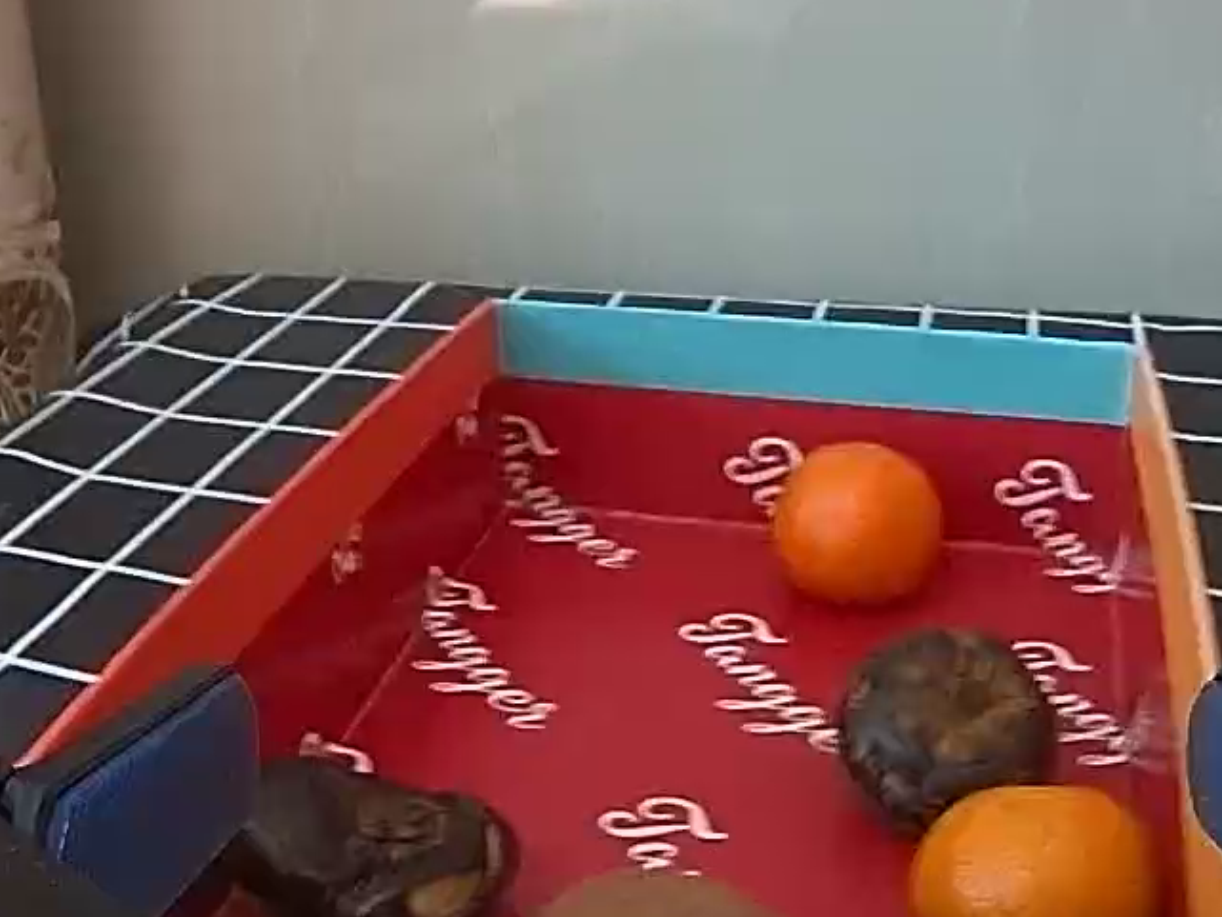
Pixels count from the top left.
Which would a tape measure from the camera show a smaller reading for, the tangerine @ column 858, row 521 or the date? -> the date
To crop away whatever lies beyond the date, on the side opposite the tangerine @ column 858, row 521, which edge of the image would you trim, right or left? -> left
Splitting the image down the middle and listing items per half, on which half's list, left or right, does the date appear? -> left
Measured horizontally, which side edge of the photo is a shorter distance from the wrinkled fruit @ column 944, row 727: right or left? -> right
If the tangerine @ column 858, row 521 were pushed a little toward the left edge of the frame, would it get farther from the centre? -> no
